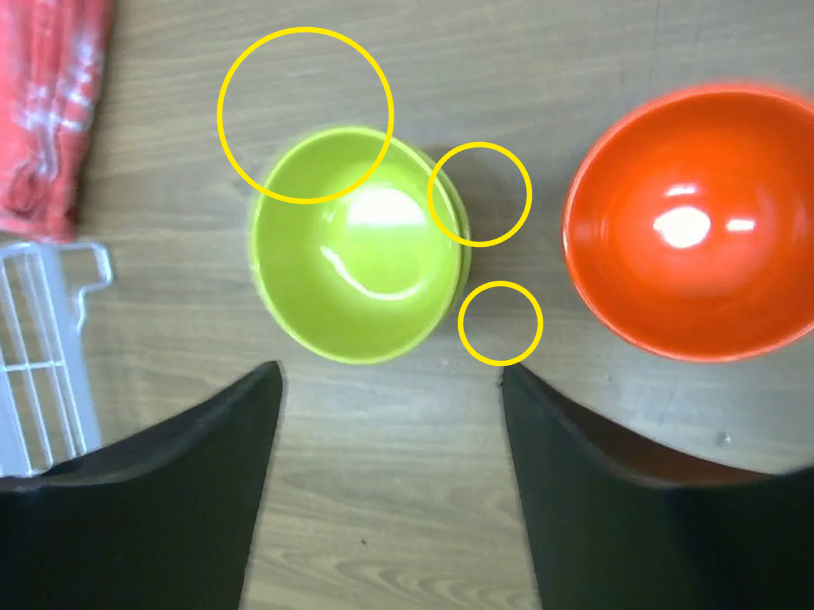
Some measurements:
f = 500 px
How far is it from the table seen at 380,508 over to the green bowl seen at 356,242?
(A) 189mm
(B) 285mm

(A)

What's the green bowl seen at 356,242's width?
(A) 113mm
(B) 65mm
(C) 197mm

(A)

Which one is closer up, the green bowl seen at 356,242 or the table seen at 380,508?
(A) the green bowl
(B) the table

(A)

